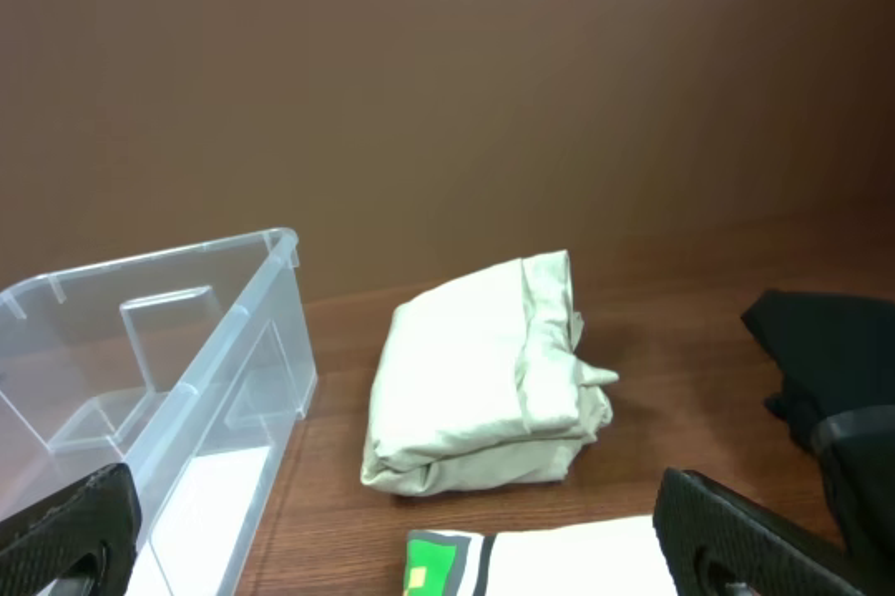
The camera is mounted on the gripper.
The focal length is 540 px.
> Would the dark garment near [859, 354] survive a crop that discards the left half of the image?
Yes
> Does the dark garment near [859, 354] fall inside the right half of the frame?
Yes
